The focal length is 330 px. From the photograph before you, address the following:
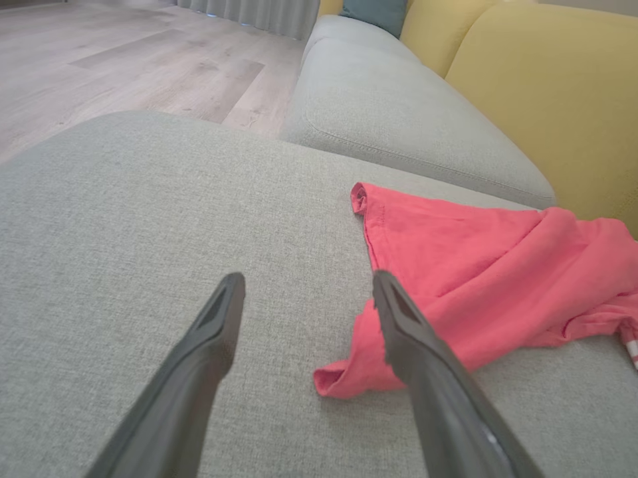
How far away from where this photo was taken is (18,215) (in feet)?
0.668

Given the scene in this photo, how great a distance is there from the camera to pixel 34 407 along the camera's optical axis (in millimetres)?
126

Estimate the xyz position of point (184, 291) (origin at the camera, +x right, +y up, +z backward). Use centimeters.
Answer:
(-7.9, -3.1, -18.6)

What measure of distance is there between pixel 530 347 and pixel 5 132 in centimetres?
127.8

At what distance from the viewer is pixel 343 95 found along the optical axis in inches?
26.71

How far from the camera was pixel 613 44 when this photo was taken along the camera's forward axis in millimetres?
684

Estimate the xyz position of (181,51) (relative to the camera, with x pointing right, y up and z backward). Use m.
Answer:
(-0.808, 1.103, -1.893)

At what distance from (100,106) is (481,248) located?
1.336 metres

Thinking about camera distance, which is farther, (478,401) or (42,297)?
(42,297)

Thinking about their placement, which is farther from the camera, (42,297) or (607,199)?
(607,199)

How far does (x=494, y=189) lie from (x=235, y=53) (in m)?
2.143

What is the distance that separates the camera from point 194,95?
141.5 cm

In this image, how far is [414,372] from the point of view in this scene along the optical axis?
0.076 metres

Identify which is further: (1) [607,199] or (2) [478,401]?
(1) [607,199]

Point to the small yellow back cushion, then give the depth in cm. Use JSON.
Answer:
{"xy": [430, 29], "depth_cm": 176.7}

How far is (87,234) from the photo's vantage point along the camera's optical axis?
0.202m

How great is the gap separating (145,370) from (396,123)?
0.597 meters

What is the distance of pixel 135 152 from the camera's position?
295mm

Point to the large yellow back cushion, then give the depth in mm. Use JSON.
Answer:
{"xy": [600, 99], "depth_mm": 668}
